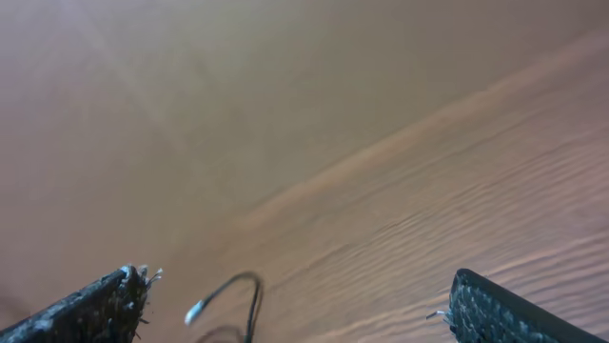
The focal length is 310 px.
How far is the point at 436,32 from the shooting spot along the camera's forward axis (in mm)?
537

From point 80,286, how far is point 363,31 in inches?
36.36

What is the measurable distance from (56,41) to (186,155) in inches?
12.01

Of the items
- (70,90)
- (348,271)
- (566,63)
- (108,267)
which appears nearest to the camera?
(348,271)

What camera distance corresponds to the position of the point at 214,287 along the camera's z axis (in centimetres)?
49.9

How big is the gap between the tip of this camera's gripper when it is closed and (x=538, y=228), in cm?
28.4

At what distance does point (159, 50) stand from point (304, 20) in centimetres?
27.0

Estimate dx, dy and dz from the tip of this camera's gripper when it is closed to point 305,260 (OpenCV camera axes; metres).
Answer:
(0.006, 0.090, 0.334)

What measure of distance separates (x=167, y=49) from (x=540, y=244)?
611 mm

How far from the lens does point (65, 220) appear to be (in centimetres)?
72.3

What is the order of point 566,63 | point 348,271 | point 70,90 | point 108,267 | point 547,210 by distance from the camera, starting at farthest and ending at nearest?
point 108,267 → point 70,90 → point 566,63 → point 348,271 → point 547,210

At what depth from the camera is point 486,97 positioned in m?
0.529

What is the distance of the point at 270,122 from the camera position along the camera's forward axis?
2.007 ft

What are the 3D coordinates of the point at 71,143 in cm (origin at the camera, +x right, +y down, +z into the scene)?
(-48.3, -5.6, 64.3)

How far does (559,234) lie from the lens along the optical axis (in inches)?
10.37

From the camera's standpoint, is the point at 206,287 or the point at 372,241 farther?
the point at 206,287

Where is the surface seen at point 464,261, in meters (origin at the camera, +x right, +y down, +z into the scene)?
(0.155, 0.087, 0.292)

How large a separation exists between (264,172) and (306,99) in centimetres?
17.9

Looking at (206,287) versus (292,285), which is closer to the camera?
(292,285)

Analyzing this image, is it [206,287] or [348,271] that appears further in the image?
[206,287]

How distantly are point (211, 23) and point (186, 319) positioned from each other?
491mm

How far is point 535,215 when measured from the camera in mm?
291

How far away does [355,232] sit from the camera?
421mm

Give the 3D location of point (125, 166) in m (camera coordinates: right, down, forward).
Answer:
(-0.380, -0.008, 0.661)

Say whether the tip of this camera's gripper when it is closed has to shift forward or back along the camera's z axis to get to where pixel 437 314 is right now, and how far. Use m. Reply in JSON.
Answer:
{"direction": "forward", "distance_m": 0.170}

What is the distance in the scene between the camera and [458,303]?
92mm

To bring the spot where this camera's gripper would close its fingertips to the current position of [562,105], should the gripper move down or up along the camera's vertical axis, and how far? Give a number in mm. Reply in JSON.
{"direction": "up", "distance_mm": 120}
